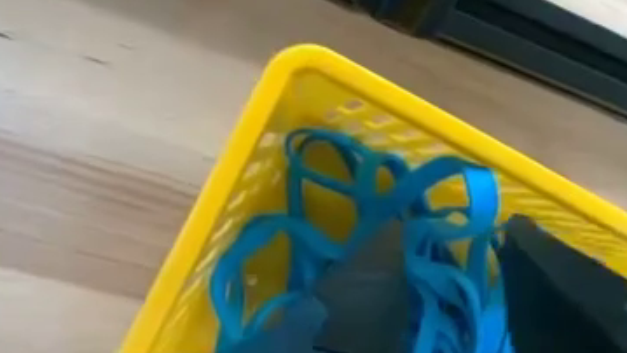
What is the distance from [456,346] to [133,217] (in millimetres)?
94

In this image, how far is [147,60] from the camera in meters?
0.16

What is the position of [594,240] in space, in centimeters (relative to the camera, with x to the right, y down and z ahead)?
(7.5, 1.7, 14.2)

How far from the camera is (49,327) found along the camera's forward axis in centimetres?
16.8

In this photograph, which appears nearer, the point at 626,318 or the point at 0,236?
the point at 626,318

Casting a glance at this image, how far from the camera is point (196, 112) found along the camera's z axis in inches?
6.47

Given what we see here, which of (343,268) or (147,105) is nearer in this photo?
(343,268)

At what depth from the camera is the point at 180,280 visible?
11.1cm

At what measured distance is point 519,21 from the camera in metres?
0.15

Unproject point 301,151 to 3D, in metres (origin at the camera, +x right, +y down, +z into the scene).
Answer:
(-0.003, -0.007, 0.161)

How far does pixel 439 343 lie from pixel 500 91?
7.9 centimetres

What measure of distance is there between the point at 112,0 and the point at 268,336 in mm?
123

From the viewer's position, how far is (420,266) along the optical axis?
0.14m

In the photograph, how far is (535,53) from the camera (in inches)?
5.96

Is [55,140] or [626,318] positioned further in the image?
[55,140]

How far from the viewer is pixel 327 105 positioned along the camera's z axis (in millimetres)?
137

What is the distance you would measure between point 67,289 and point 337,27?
10.4cm
